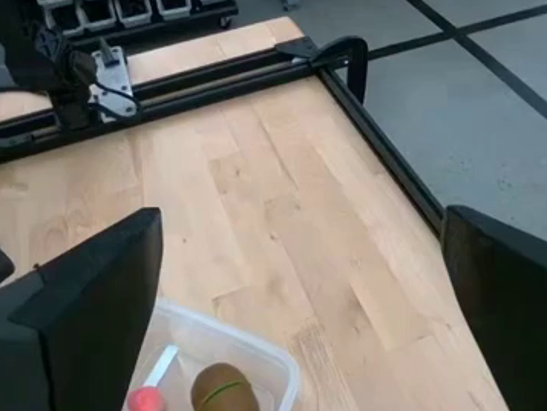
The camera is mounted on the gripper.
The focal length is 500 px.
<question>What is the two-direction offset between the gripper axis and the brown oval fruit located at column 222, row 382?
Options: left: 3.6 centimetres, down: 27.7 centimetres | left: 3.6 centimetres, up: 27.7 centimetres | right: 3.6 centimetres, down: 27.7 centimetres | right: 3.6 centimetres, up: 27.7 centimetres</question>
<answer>left: 3.6 centimetres, down: 27.7 centimetres</answer>
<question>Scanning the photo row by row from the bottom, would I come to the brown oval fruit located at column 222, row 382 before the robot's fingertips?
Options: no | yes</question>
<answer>yes</answer>
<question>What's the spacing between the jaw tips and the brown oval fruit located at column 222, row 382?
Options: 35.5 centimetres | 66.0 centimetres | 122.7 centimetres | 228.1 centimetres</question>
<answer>35.5 centimetres</answer>
